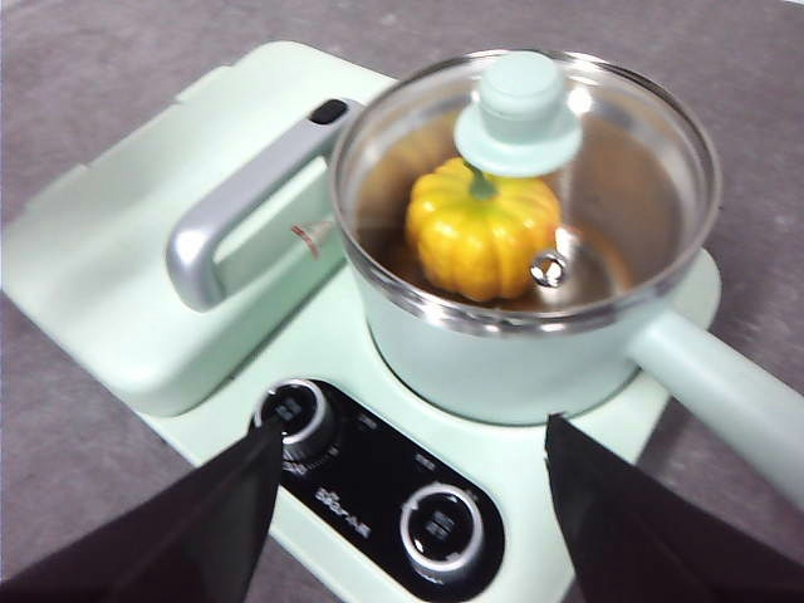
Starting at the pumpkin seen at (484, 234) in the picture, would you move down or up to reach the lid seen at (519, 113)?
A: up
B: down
A

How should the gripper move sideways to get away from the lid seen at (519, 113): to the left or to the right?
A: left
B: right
A

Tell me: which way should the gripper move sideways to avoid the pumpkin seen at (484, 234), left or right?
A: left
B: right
A

